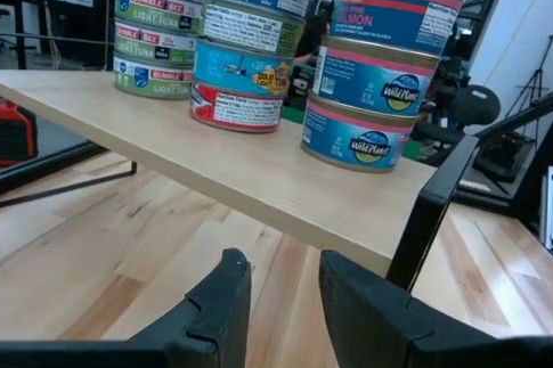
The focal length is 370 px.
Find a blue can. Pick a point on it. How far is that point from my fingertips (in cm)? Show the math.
Where the fingertips would meet: pixel (284, 269), depth ≈ 11.0 cm
Blue can: pixel (242, 71), depth ≈ 23.7 cm
Ahead = object depth - fingertip depth = 23.7 - 11.0 = 12.7 cm
Right of the fingertips ≈ -1.5 cm
Down from the fingertips ≈ -10.5 cm
Straight-line distance = sqrt(ahead^2 + right^2 + down^2) = sqrt(12.7^2 + (-1.5)^2 + (-10.5)^2) = 16.5 cm
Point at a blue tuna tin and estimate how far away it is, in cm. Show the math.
Location: (354, 138)
Opposite edges: (305, 124), (402, 149)
Apparent size = sqrt((402 - 305)^2 + (149 - 124)^2) = 100 px
True size ≈ 6.2 cm
Depth = focal length * true size / apparent size = 370 * 6.2 / 100 = 22.9 cm
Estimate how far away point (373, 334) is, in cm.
7.0
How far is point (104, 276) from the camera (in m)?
0.295
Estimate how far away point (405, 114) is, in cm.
21.5
